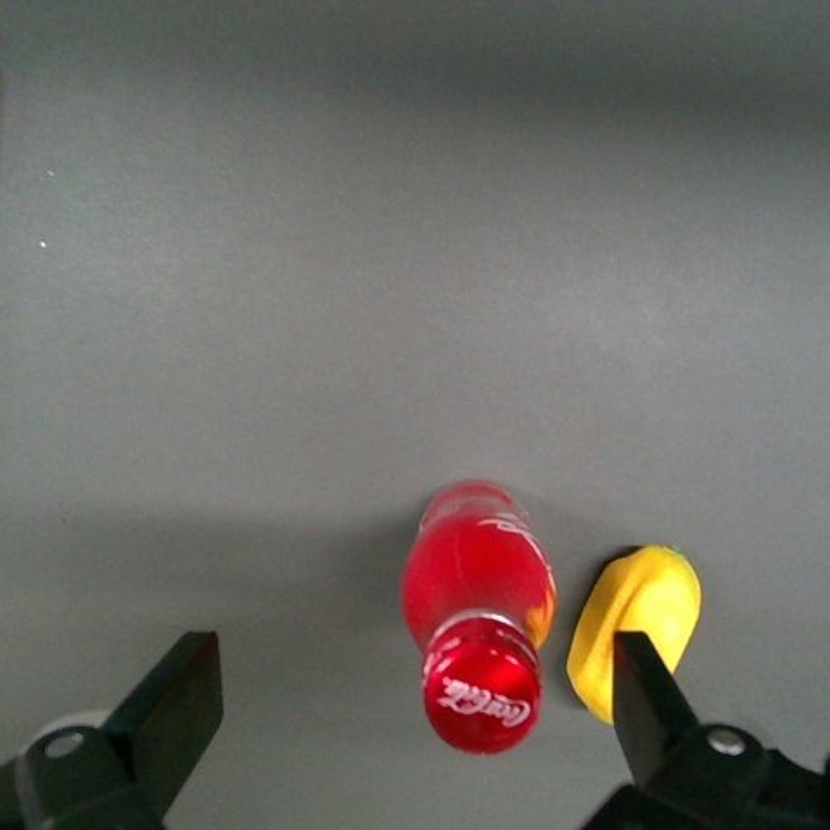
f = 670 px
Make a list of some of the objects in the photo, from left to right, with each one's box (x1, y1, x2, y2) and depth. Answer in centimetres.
1. red bottle: [401, 481, 555, 754], 18.2 cm
2. yellow object: [567, 545, 700, 723], 29.2 cm

